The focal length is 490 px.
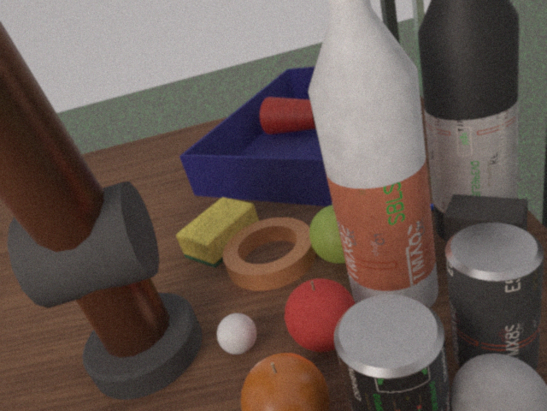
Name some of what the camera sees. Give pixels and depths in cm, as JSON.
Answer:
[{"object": "ball", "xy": [237, 333], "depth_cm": 47.0}, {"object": "can", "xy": [495, 292], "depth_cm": 33.8}, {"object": "sponge", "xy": [215, 230], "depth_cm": 62.6}]

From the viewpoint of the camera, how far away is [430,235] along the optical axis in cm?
44.9

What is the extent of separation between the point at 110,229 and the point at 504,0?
39.0 cm

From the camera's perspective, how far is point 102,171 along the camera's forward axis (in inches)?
39.59

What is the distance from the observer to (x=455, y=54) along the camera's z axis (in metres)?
0.430

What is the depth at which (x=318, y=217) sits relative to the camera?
1.825ft

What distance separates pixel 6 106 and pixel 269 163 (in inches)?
15.96

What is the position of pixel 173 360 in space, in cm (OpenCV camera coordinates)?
(-9.8, 15.0, 47.1)

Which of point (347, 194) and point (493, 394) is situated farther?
point (347, 194)

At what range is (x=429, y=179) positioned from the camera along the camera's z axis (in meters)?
0.676

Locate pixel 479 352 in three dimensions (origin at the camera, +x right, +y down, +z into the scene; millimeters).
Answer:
(160, 114, 377)

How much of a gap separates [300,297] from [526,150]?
85.90 inches

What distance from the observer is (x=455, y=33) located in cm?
42.3

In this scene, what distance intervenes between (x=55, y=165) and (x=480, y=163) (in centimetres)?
38.7

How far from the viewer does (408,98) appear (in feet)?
1.215

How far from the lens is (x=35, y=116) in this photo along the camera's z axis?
341 mm

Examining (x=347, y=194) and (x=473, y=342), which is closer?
(x=473, y=342)
